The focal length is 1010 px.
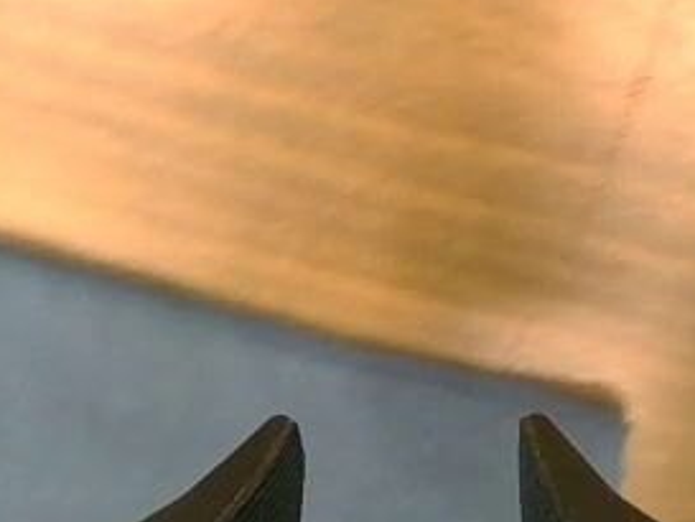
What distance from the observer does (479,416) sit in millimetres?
188

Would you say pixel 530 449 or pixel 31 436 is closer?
pixel 530 449

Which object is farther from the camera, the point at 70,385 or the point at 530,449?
the point at 70,385

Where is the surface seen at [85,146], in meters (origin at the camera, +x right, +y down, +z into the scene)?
(-0.045, -0.020, 0.181)

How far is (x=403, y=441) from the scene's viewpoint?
0.630 feet

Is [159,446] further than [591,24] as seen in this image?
Yes

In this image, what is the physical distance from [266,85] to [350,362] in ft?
0.173

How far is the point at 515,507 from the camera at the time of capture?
194 mm

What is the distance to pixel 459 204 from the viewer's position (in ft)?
0.579

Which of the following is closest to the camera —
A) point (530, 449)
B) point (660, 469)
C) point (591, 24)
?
point (530, 449)

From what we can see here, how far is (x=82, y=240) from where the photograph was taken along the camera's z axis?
18.7 cm

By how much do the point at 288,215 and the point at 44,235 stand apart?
0.045 m

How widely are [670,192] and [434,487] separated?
0.237ft

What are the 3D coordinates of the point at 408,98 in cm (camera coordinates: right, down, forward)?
(1.1, -2.7, 17.2)

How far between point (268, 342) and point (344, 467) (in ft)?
0.096

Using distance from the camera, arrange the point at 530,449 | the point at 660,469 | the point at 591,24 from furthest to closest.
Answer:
the point at 660,469
the point at 591,24
the point at 530,449

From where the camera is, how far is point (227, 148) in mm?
178

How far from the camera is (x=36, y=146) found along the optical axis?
0.182 meters

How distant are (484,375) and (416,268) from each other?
0.024 metres

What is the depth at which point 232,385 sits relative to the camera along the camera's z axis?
192mm

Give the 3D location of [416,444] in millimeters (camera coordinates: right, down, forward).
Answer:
(13, 35, 192)

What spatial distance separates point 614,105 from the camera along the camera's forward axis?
0.551 feet

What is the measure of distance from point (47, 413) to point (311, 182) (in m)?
0.071
